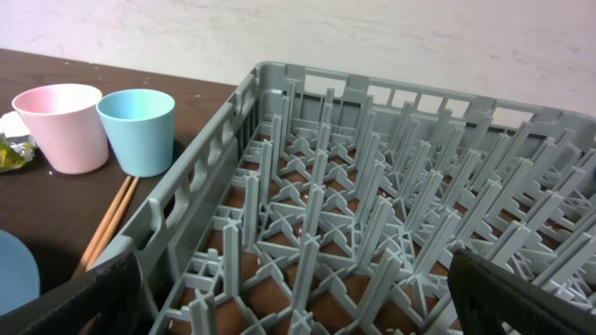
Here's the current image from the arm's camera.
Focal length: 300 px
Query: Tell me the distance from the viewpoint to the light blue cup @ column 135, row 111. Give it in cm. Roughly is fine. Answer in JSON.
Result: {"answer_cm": 35}
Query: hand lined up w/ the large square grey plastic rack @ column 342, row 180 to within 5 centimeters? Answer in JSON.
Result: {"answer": false}
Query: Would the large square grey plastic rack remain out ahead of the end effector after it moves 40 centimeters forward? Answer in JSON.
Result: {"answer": false}
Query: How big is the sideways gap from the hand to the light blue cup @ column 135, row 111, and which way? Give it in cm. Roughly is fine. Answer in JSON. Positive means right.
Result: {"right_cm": -19}
